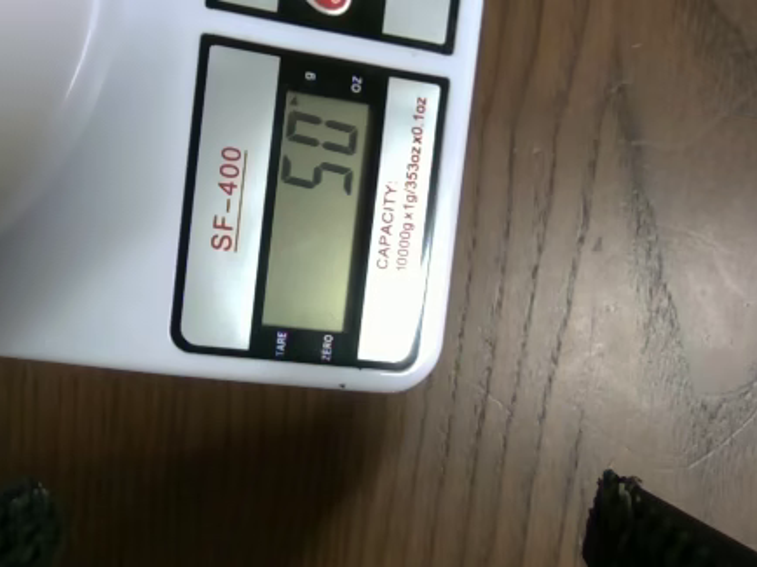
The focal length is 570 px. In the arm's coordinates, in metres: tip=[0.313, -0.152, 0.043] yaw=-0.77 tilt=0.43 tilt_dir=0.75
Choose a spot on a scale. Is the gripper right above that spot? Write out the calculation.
Scale: pixel (117, 184)
Going straight down, the gripper lands at: (319, 439)
Offset right in the picture ≈ -0.044 m
Offset up in the picture ≈ 0.061 m
Picture right, in the arm's axes = (cos(yaw), sin(yaw)) = (cos(-0.77), sin(-0.77)) = (0.718, -0.696)
Picture up, in the arm's axes = (-sin(yaw), cos(yaw)) = (0.696, 0.718)
Move = offset right × picture right + offset up × picture up = -0.044 × (0.718, -0.696) + 0.061 × (0.696, 0.718) = (0.011, 0.074) m
Target = tip + move = (0.313, -0.152) + (0.011, 0.074) = (0.324, -0.078) m
Distance to move = √(0.011² + 0.074²) = 0.075 m
Lined up (within 0.02 m)? 0.075 ≥ 0.02, so no
